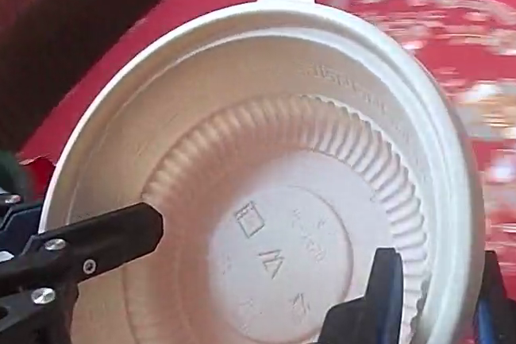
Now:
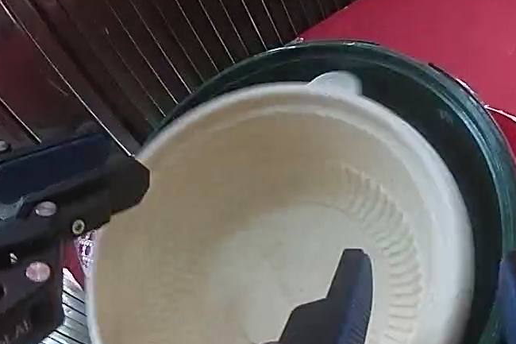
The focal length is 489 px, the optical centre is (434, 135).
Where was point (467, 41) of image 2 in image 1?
hidden
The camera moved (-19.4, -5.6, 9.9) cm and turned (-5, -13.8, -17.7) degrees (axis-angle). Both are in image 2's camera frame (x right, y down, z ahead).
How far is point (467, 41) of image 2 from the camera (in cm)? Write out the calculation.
Same point in image 1: hidden, so can't triangulate
Estimated depth ≈ 30.9 cm
